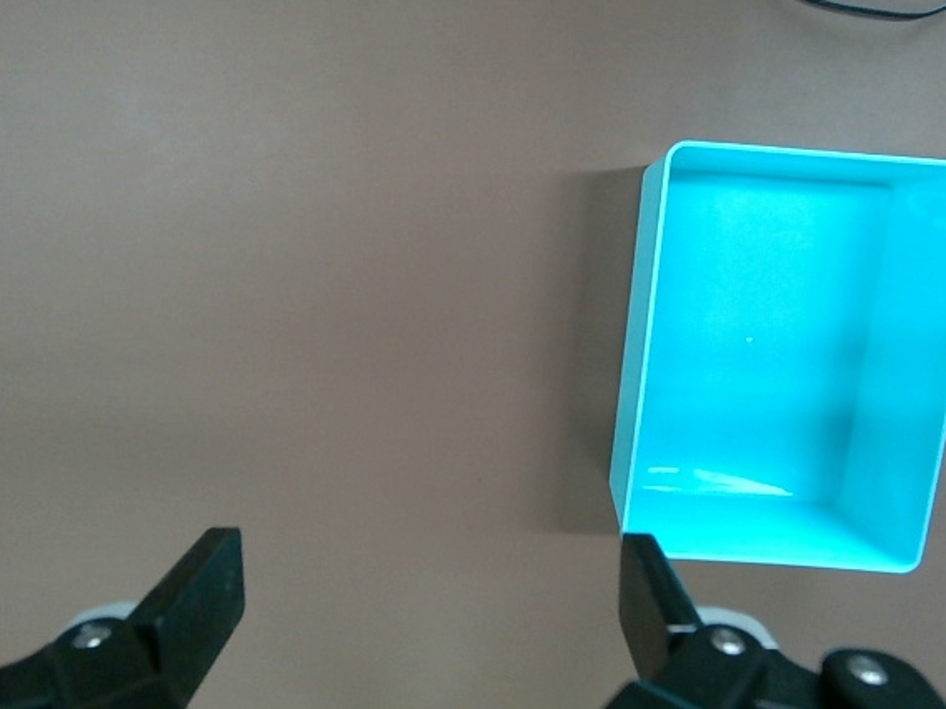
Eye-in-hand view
- gripper move toward the box located at (642, 327) (inches; count right and up and forward as positive): 5.5, 0.4, 13.3
